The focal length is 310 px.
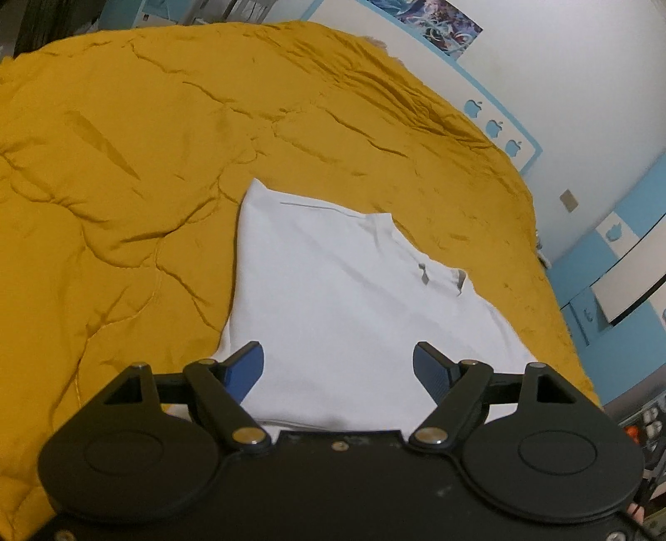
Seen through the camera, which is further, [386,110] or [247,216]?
[386,110]

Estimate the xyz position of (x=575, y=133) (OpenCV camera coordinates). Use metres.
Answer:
(1.387, -0.807, 1.347)

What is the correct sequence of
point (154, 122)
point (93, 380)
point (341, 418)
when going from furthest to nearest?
point (154, 122) → point (341, 418) → point (93, 380)

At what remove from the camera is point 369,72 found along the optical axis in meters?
0.994

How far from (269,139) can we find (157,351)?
1.076 ft

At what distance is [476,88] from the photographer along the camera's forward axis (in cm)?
129.5

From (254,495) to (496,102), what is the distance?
177.1 centimetres

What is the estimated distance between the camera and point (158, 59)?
1.097 ft

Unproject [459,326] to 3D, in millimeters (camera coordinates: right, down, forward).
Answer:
(145, 74, 366)

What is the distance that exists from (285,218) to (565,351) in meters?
0.752

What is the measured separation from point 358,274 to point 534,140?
5.591 feet

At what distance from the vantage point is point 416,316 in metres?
0.323

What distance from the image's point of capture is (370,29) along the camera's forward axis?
3.867 feet

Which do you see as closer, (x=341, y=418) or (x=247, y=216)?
(x=341, y=418)

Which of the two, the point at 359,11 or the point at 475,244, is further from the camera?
the point at 359,11

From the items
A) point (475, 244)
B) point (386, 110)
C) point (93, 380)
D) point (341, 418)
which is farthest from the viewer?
point (386, 110)

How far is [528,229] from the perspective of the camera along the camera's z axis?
1.257 metres

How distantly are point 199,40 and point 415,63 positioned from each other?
3.791 feet

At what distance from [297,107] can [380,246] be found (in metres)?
0.367

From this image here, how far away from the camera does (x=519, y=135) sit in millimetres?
1407

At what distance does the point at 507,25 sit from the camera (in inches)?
41.71

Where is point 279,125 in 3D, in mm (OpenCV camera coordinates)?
(-102, -220, 439)

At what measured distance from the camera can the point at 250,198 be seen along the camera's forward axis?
0.276m
